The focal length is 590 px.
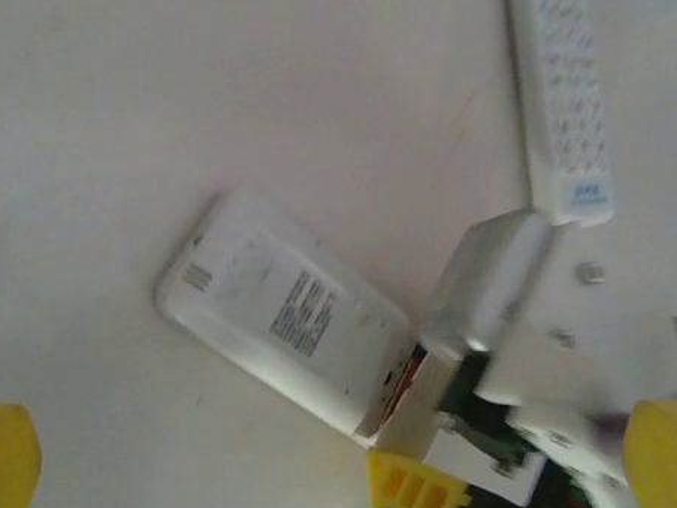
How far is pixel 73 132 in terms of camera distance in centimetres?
18.8

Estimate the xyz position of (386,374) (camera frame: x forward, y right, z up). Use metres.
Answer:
(0.240, 0.019, -0.048)

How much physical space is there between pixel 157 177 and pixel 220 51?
2.15 inches

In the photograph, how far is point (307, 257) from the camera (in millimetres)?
218

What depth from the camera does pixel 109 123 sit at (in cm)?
19.5

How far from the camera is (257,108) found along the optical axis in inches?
8.87

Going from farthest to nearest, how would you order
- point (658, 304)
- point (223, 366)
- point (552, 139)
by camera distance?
1. point (658, 304)
2. point (552, 139)
3. point (223, 366)

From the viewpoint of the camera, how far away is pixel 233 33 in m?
0.220

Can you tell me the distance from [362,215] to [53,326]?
0.418ft

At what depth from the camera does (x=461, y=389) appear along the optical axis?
14.2cm

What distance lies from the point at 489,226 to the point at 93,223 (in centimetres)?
12.6

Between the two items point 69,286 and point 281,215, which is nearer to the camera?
point 69,286

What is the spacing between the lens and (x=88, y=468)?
0.192 metres

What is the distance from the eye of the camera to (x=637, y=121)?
371mm

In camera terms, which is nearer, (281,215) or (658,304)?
(281,215)

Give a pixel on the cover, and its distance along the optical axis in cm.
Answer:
(490, 281), 14.1 cm

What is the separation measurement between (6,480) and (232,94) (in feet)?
0.532

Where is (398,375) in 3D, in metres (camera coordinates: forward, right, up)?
(0.244, 0.024, -0.049)
